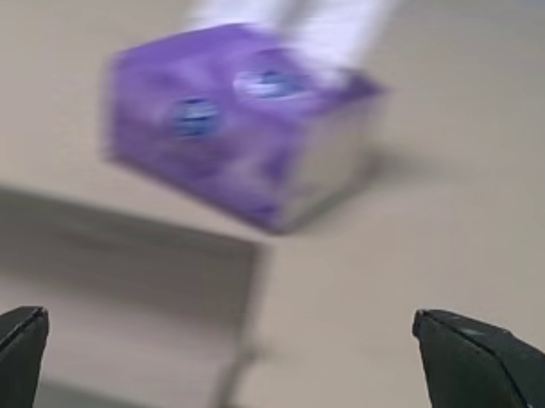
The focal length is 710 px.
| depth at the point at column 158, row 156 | 0.372m |
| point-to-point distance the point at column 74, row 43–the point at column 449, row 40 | 0.395m |
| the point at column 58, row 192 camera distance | 0.355m |
